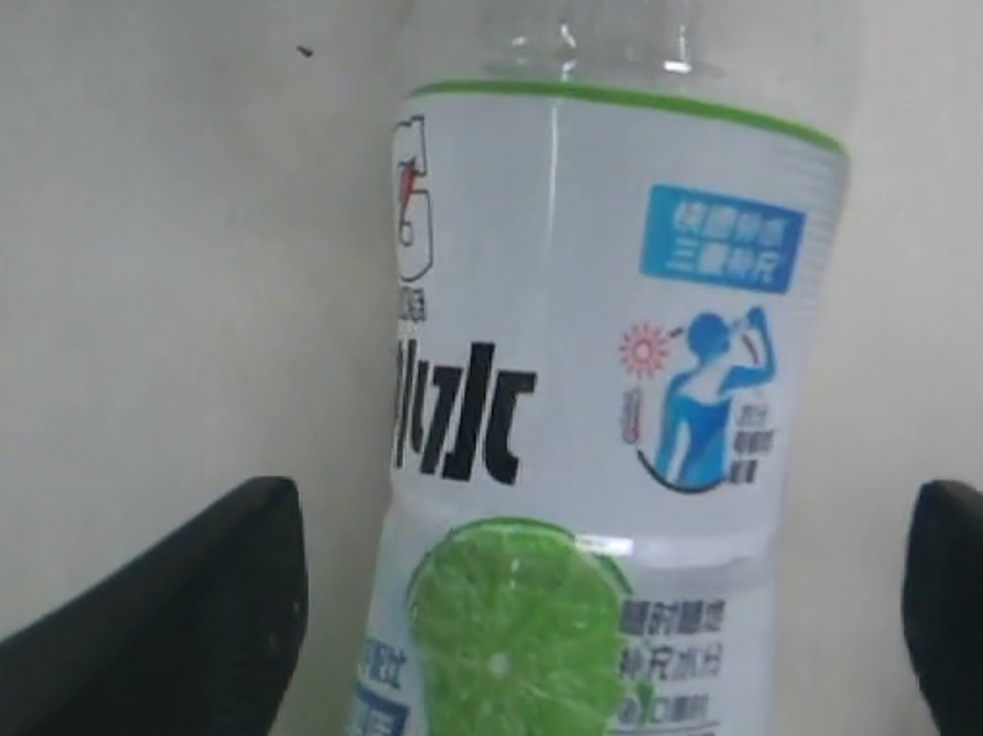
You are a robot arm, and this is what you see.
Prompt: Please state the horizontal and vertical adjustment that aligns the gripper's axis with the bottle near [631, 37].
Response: 0.2 cm to the right / 6.0 cm up.

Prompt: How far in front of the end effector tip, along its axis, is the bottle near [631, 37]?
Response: About 2.8 cm.

